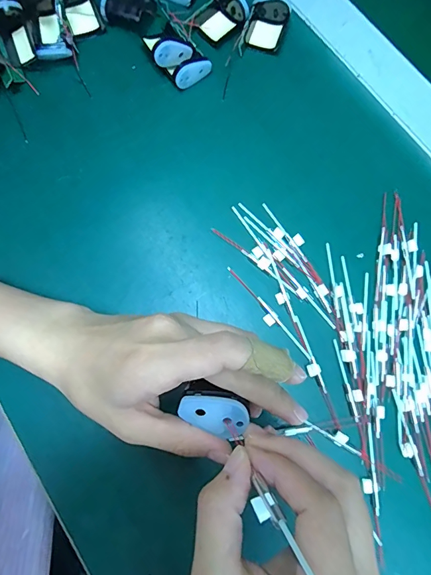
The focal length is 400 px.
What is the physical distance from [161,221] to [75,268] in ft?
0.26

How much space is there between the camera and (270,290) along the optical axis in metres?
0.31

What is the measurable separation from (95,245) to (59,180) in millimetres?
67

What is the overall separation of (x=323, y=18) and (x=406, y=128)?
0.426 feet

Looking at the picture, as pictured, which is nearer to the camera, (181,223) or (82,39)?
(181,223)

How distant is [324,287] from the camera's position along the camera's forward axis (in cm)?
30.6

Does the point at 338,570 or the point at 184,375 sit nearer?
the point at 338,570

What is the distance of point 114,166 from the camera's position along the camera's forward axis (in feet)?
1.10

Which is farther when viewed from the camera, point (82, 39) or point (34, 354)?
point (82, 39)

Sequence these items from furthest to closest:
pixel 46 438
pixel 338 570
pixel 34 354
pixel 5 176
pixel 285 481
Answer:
pixel 5 176 → pixel 46 438 → pixel 34 354 → pixel 285 481 → pixel 338 570

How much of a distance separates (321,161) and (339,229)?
6.4 centimetres

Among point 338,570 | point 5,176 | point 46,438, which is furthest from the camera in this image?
point 5,176

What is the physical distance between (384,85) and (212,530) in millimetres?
365

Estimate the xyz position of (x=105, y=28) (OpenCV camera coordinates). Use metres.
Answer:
(-0.103, -0.241, 0.362)

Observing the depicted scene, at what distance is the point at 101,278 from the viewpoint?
0.32 meters

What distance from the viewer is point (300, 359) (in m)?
0.30

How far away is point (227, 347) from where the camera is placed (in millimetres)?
176

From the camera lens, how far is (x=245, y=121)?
345mm

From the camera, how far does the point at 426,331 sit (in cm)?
29.9

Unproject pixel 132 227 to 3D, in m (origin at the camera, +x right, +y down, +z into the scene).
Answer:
(-0.069, -0.050, 0.325)

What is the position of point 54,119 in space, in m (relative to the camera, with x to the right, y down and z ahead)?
(-0.142, -0.149, 0.344)

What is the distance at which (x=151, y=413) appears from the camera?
0.21 meters

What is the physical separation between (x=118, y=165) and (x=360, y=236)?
21.1 centimetres
